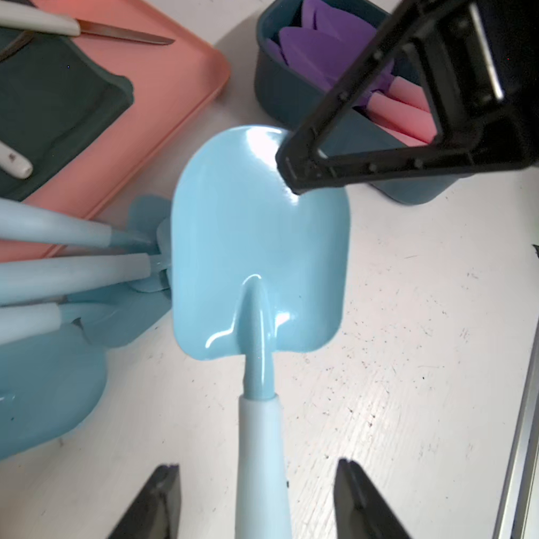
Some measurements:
Is the dark blue box near (285, 87) right of the gripper or left of it?
Answer: Right
What move do the gripper fingers need, in their own frame, to reach the purple shovels near (318, 43)?
Answer: Right 63 millimeters / up 118 millimeters / forward 375 millimeters
does the pink tray near (184, 70) fall within 800 millimeters of gripper tips
Yes or no?
Answer: Yes
